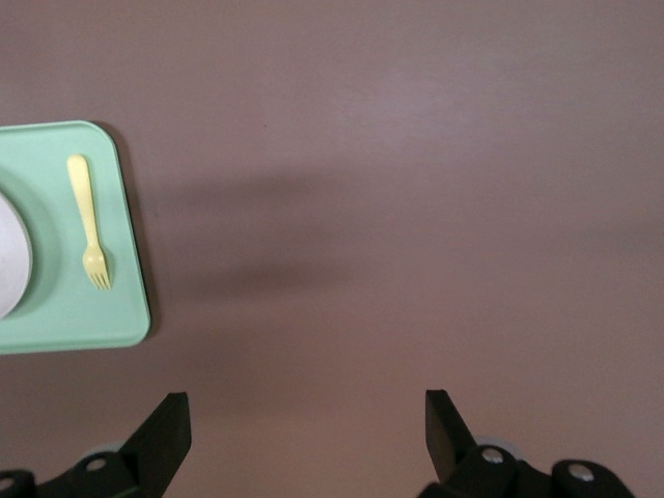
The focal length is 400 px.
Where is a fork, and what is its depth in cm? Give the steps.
Location: (77, 166)
Edges: (73, 155), (99, 288)
Apparent size = √((99 - 73)² + (288 - 155)²) = 136 px
True size ≈ 15.6 cm
Distance = focal length × true size / apparent size = 400 × 15.6 / 136 = 45.9 cm
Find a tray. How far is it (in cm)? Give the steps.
Location: (63, 313)
Edges: (62, 123), (75, 348)
Apparent size = √((75 - 62)² + (348 - 123)²) = 225 px
True size ≈ 27.4 cm
Distance = focal length × true size / apparent size = 400 × 27.4 / 225 = 48.7 cm
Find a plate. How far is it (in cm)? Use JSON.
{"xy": [15, 241], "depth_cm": 46.8}
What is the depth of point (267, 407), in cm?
52.2
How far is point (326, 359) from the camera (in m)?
0.502
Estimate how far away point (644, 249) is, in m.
0.453
